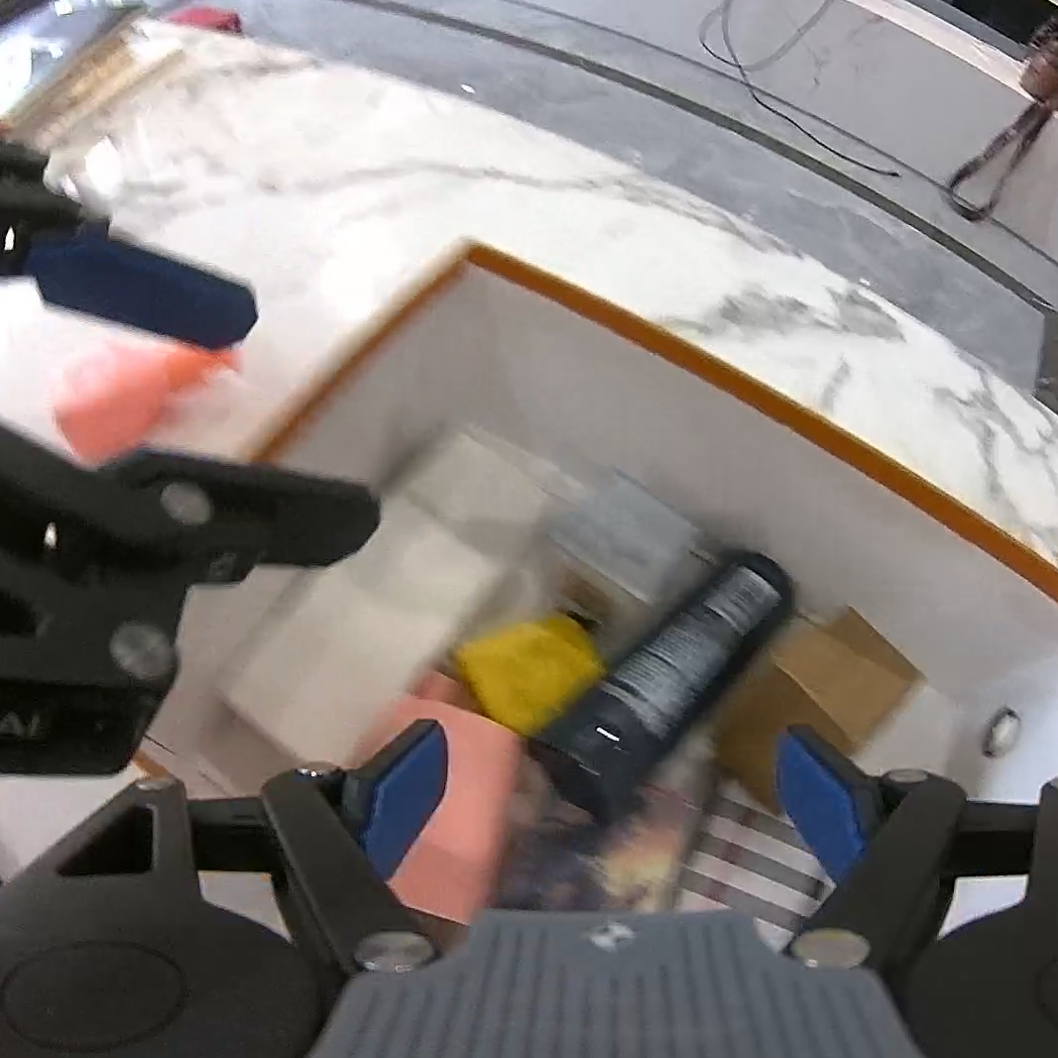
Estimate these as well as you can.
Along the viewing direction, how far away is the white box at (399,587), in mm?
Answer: 262mm
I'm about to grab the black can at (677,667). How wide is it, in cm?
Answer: 4.1cm
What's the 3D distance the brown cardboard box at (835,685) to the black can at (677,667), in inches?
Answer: 2.2in
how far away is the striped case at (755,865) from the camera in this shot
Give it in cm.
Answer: 26.6cm
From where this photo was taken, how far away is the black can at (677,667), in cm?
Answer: 26.6cm
